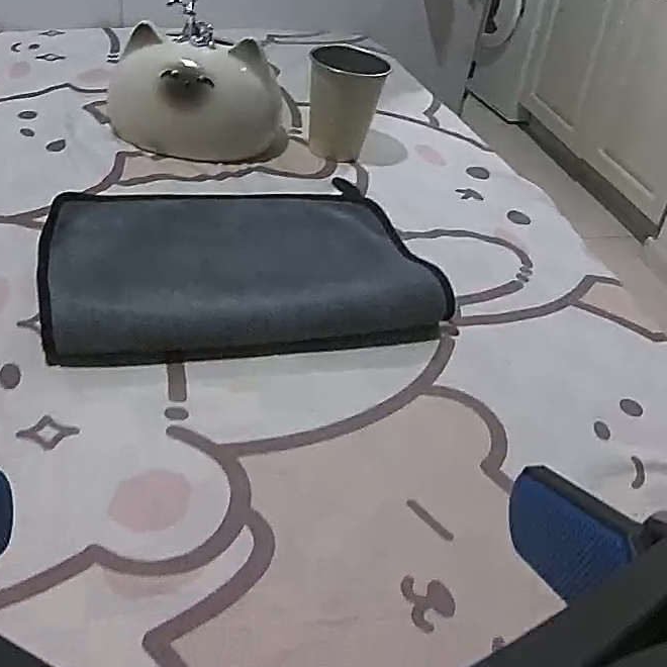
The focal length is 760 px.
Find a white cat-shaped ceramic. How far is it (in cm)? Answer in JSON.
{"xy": [199, 103], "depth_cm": 69.8}
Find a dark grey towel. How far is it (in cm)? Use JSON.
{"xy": [233, 278], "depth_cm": 56.3}
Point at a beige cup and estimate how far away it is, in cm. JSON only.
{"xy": [346, 100], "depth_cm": 72.5}
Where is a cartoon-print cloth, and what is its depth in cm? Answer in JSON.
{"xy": [284, 499], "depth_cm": 42.6}
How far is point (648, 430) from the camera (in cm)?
50.5
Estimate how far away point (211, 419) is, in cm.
46.8
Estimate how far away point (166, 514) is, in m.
0.407
